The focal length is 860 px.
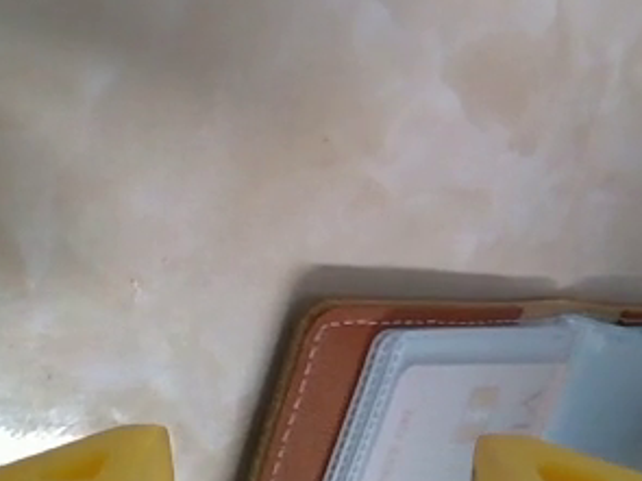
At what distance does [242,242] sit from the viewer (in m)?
0.129

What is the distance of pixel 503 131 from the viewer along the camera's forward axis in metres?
0.159

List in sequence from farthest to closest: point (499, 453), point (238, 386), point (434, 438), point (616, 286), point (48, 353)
1. point (616, 286)
2. point (434, 438)
3. point (238, 386)
4. point (48, 353)
5. point (499, 453)

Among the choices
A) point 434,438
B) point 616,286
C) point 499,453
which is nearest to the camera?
point 499,453

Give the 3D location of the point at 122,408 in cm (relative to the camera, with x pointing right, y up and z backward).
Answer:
(-2.9, -2.4, -12.7)

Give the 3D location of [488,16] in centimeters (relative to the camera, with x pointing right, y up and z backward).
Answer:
(2.9, 3.9, -14.5)

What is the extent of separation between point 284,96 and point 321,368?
0.045 meters

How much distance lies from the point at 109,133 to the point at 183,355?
38mm

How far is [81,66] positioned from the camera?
0.102 m

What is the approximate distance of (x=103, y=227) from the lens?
0.370ft

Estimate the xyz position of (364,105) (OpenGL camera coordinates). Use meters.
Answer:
(0.007, 0.021, -0.134)

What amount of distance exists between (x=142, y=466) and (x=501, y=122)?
0.100 meters

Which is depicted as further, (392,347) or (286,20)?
(392,347)

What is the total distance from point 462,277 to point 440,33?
0.051m

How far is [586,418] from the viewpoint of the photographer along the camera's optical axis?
202 mm

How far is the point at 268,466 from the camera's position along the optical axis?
0.143 meters

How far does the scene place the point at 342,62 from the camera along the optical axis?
128mm

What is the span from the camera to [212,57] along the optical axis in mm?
113

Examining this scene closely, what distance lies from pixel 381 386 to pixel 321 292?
0.020 meters

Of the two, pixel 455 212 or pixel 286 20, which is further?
pixel 455 212

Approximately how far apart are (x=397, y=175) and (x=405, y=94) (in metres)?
0.014

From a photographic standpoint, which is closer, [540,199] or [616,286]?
[540,199]

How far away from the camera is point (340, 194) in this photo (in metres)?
0.138
